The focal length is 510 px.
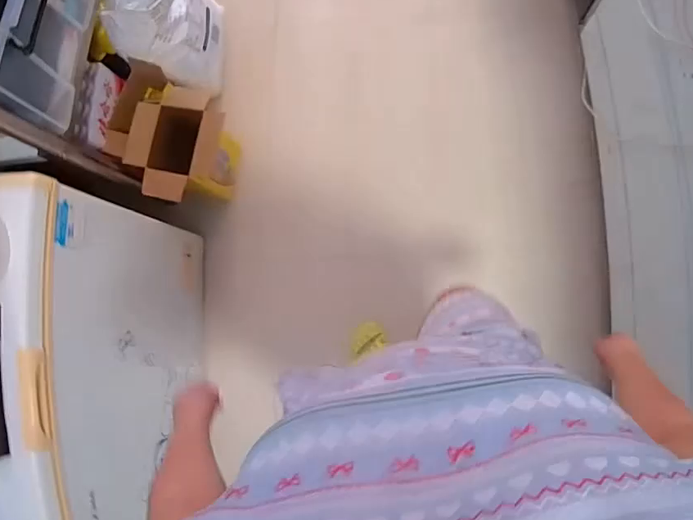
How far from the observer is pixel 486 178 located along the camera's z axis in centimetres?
150.1

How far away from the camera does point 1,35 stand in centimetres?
66.7

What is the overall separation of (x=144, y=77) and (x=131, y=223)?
1.476ft

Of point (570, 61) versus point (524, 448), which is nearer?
point (524, 448)

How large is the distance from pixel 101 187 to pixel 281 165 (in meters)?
0.634

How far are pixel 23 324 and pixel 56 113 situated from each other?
0.463 meters

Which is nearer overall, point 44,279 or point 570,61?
point 44,279

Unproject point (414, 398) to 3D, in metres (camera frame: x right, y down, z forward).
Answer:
(0.045, 0.097, 0.338)

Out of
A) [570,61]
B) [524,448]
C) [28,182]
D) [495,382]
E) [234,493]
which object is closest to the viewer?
[524,448]

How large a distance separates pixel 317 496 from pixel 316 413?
0.083m

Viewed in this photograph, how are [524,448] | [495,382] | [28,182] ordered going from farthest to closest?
1. [28,182]
2. [495,382]
3. [524,448]

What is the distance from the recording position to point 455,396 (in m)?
0.330

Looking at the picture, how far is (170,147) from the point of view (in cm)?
121.1

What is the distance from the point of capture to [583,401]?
0.977 ft

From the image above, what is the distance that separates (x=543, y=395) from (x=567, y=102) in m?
1.368

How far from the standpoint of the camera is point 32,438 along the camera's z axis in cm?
70.4

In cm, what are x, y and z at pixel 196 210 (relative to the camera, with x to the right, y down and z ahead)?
(-47.5, -14.4, 153.7)

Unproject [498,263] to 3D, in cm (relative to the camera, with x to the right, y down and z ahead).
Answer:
(44.4, 1.6, 144.1)

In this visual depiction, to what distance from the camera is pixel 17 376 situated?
2.331 ft

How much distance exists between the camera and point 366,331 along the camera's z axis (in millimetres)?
1410

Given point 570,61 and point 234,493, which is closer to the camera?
point 234,493

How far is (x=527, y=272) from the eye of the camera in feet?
4.616

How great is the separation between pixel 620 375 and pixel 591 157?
101.0 centimetres
